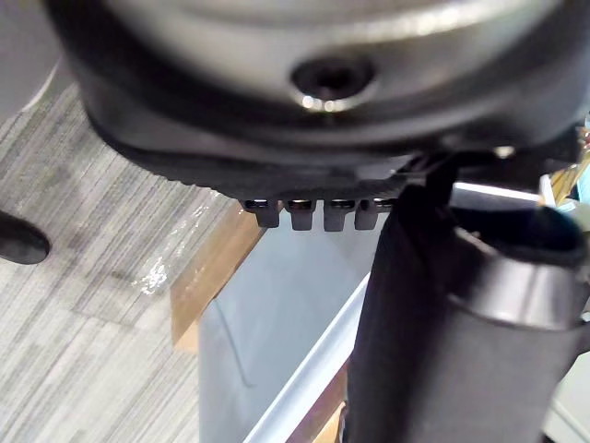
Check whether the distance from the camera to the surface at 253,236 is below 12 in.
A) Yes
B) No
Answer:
B) No
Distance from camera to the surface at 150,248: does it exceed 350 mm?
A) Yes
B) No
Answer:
A) Yes
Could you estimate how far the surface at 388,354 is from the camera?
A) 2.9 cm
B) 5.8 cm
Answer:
B) 5.8 cm
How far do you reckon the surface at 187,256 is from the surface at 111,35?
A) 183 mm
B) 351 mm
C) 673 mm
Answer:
C) 673 mm
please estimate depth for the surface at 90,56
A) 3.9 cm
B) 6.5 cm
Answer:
A) 3.9 cm
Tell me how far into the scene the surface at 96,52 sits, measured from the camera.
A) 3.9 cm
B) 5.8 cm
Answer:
A) 3.9 cm
